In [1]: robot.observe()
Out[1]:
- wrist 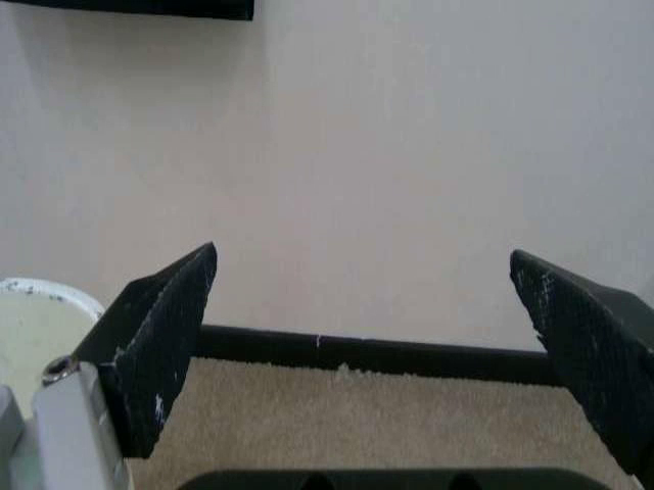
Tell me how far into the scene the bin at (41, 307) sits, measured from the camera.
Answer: 25.8 cm
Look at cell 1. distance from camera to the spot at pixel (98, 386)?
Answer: 6.6 cm
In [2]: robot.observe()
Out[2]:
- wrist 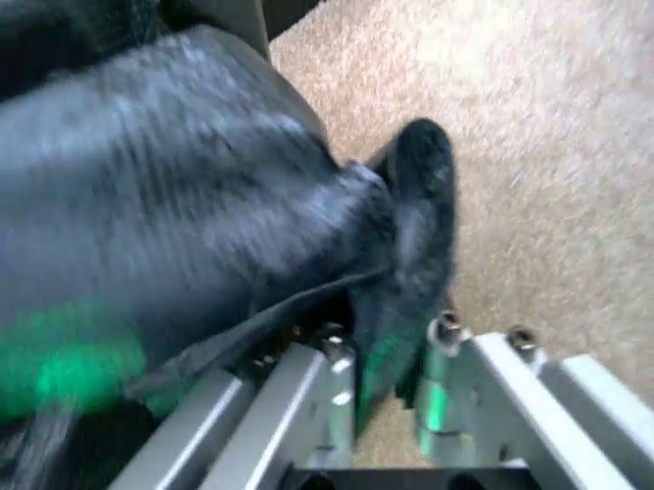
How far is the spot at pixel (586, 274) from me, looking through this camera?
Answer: 25.3 cm
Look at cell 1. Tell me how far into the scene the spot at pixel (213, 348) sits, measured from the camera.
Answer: 56.8 cm
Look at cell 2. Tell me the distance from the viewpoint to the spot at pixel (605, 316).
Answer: 24.0 cm
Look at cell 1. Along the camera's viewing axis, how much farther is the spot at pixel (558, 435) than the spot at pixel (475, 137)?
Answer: 6.9 cm
